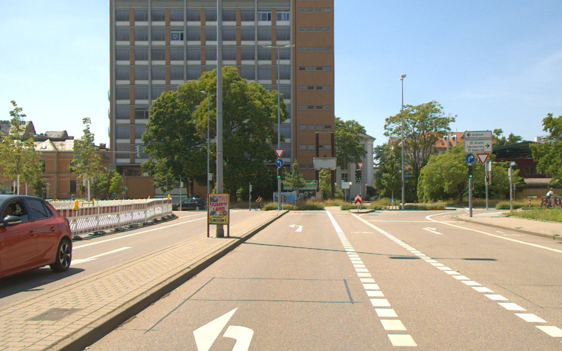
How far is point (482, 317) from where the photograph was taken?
702cm

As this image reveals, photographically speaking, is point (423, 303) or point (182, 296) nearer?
point (423, 303)

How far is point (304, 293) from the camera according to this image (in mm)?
8835

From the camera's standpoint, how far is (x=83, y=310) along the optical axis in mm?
6756

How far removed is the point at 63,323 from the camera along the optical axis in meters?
6.03

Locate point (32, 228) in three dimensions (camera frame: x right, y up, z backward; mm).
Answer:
(-4218, -864, -9909)

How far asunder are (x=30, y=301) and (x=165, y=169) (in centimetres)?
7244

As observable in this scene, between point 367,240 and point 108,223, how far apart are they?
10.9m

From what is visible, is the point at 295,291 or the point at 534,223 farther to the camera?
the point at 534,223

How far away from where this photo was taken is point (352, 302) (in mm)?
7986

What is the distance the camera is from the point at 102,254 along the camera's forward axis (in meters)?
14.6

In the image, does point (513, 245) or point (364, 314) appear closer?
point (364, 314)

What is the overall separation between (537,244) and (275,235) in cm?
877

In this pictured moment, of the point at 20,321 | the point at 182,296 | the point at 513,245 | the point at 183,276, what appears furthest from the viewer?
the point at 513,245

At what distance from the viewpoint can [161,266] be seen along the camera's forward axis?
35.3ft

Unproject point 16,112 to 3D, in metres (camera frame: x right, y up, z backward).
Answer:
(-13.24, 3.00, -29.33)

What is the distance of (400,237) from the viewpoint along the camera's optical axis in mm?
20303

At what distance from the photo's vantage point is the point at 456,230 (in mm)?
24070

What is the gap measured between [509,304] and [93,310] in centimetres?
556

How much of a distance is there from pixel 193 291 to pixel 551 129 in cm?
7717

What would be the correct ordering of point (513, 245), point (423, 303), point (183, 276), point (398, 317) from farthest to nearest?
point (513, 245), point (183, 276), point (423, 303), point (398, 317)

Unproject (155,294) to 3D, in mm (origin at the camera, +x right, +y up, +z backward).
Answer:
(-1744, -1582, -8014)

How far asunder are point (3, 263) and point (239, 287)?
3.61 metres
